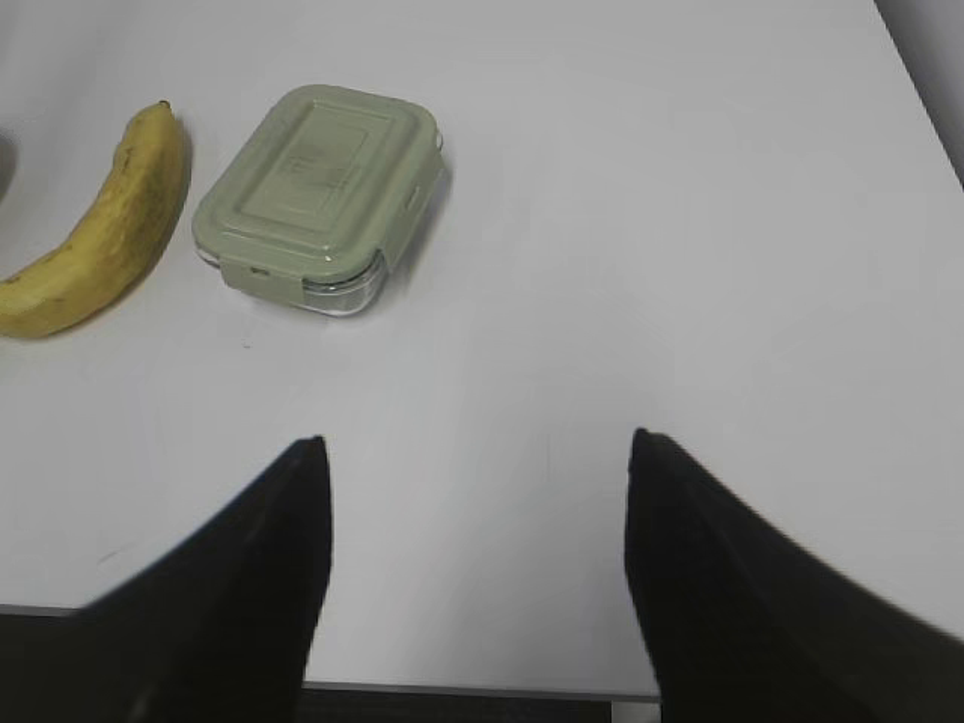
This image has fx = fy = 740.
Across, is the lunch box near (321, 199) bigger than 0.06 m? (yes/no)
yes
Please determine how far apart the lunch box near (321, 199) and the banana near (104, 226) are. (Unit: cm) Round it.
approximately 12 cm
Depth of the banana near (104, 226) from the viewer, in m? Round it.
approximately 0.41 m
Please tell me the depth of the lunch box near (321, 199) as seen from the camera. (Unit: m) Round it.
approximately 0.39 m
